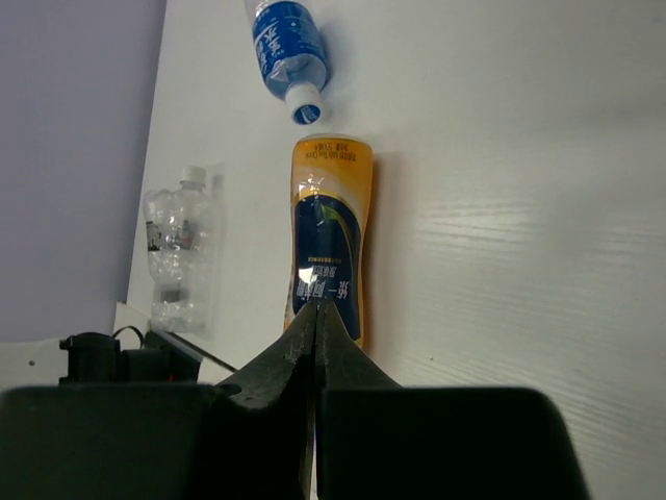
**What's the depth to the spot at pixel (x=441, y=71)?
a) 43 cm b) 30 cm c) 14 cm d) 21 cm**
b

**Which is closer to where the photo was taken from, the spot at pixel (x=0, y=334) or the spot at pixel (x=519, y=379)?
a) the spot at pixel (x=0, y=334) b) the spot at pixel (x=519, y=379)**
b

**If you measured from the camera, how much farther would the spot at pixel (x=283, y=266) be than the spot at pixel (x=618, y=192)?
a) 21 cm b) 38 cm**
a

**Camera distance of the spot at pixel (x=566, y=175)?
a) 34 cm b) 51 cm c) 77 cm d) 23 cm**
d

